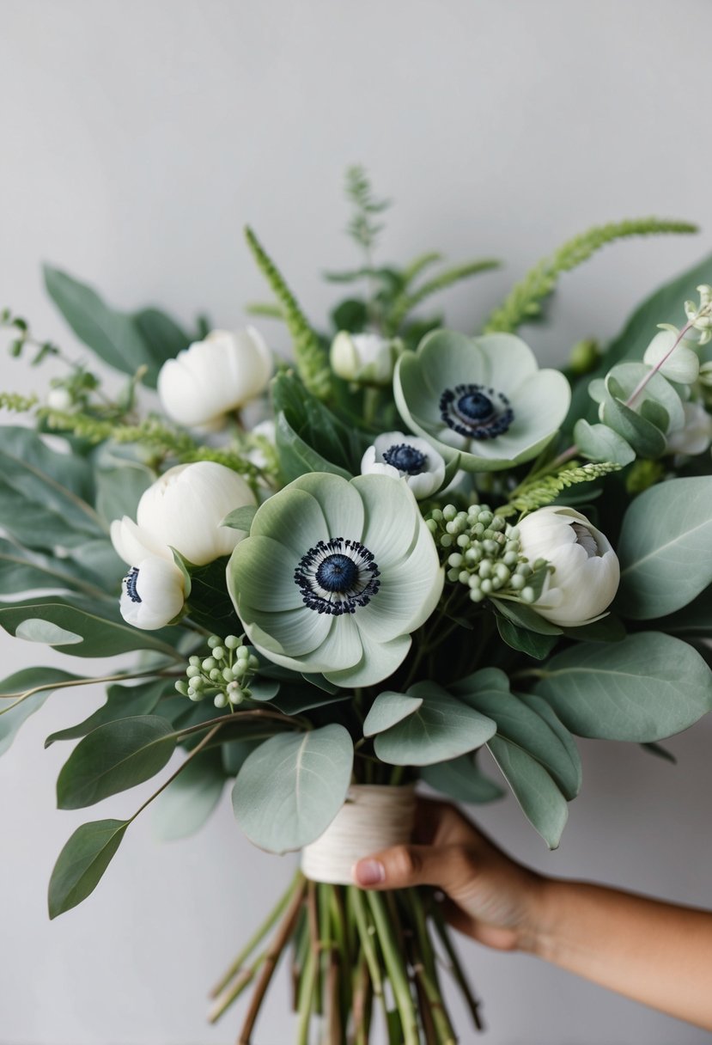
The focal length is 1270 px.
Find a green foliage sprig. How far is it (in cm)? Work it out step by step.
Position in the image: (147, 438)
Edge pixels: (39, 412), (260, 469)
Size in the image = sqrt((260 - 39)**2 + (469 - 412)**2) = 228 px
True size ~ 12.0 cm
Distance = focal length * true size / size in the image = 1270 * 12.0 / 228 = 66.8 cm
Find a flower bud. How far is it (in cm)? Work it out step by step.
Position in the image: (185, 516)
Edge pixels: (115, 547), (247, 486)
Size in the image = sqrt((247 - 115)**2 + (547 - 486)**2) = 145 px
True size ~ 7.0 cm
Distance = focal length * true size / size in the image = 1270 * 7.0 / 145 = 61.3 cm
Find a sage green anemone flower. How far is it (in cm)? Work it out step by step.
Position in the image: (337, 577)
Edge pixels: (282, 664), (398, 479)
Size in the image = sqrt((398 - 282)**2 + (664 - 479)**2) = 218 px
True size ~ 10.4 cm
Distance = focal length * true size / size in the image = 1270 * 10.4 / 218 = 60.6 cm
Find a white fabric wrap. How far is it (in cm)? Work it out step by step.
Position in the image: (360, 831)
Edge pixels: (306, 876), (413, 786)
Size in the image = sqrt((413 - 306)**2 + (876 - 786)**2) = 140 px
True size ~ 7.7 cm
Distance = focal length * true size / size in the image = 1270 * 7.7 / 140 = 69.8 cm
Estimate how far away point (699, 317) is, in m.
0.594
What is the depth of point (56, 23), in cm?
83.4
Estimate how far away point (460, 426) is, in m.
0.670
